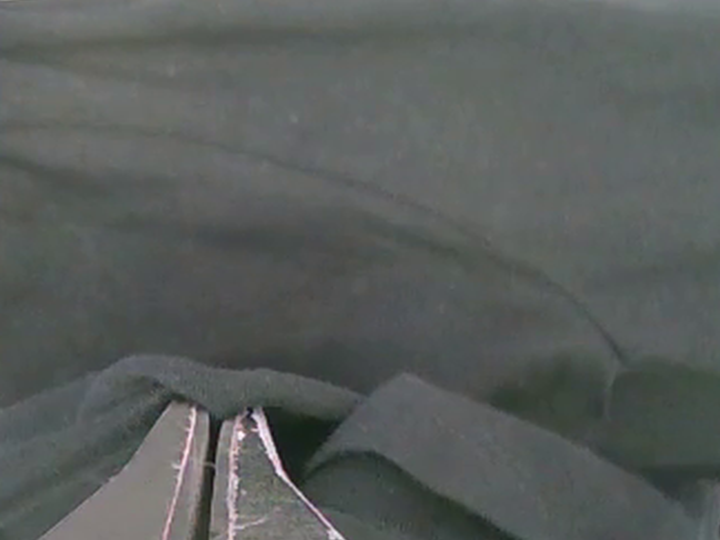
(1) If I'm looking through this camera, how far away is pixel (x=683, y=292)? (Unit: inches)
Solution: Around 9.9 inches.
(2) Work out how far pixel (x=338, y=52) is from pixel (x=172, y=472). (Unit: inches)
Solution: Around 6.7 inches.
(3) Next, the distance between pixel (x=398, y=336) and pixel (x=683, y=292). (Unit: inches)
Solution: Around 3.2 inches.
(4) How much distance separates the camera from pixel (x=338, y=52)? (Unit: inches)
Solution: Around 9.7 inches.
